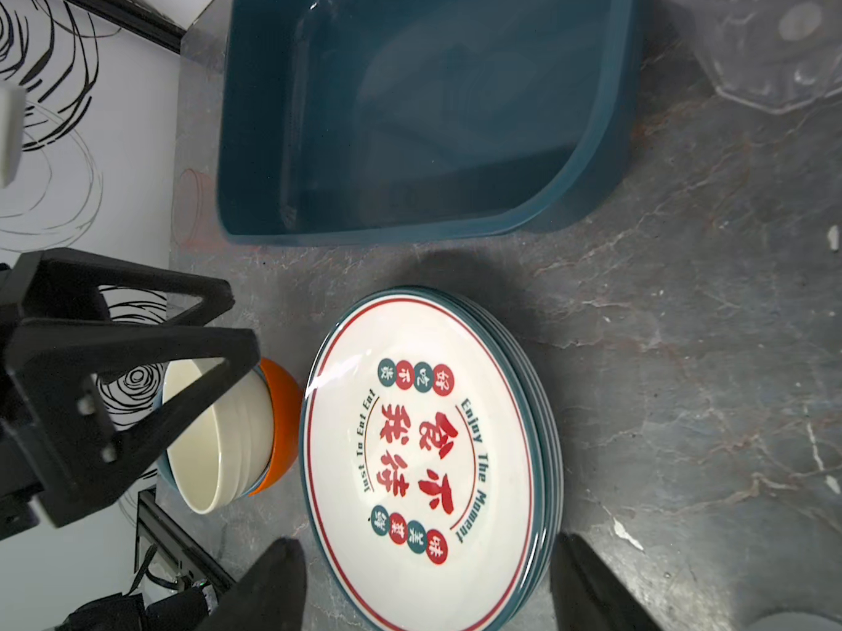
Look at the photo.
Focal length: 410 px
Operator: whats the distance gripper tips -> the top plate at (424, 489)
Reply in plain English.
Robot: 18.3 cm in a straight line.
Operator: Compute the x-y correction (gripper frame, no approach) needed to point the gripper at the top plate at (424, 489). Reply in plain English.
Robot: Go 0.2 cm to the right and 12.6 cm down.
